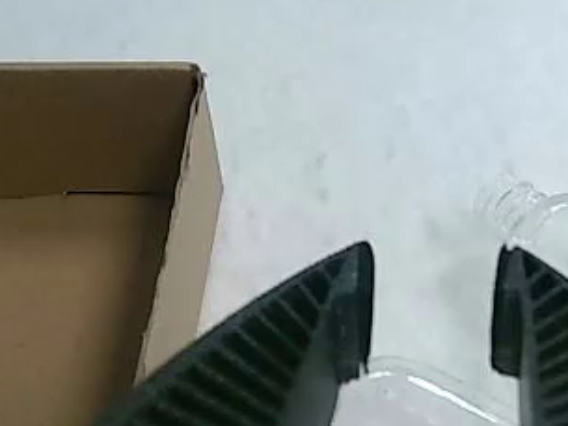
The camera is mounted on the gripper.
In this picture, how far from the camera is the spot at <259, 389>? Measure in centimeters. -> I'd estimate 10.4 centimeters.
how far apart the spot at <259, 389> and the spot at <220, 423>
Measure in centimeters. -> 0.7 centimeters or so.
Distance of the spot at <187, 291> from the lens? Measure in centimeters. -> Looks like 23.0 centimeters.
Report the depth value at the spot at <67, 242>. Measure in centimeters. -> 27.6 centimeters.
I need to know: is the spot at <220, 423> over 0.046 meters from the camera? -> Yep.
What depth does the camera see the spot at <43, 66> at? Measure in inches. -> Estimated at 9.2 inches.
